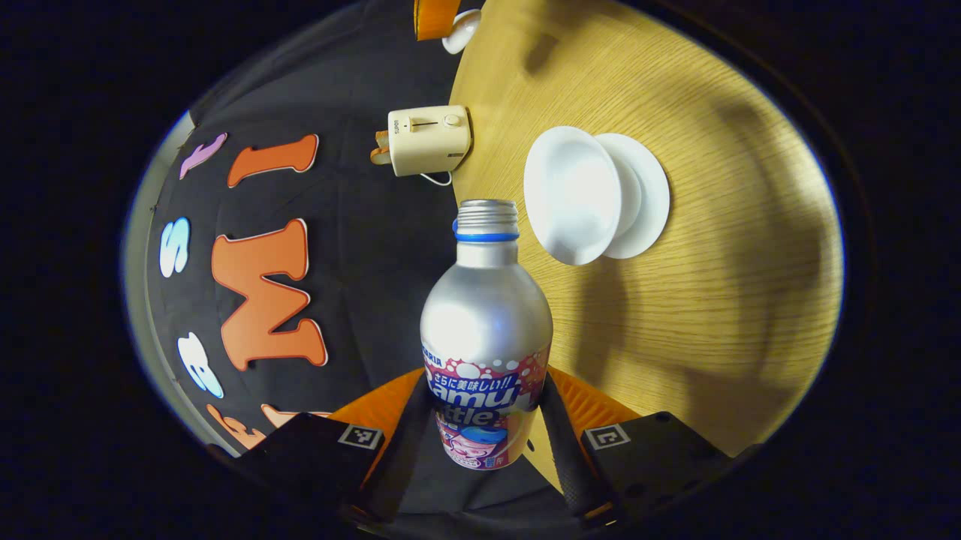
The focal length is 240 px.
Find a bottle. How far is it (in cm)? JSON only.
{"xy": [485, 317], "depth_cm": 8.8}
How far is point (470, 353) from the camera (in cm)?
8.7
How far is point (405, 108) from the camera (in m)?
0.468
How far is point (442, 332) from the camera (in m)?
0.092
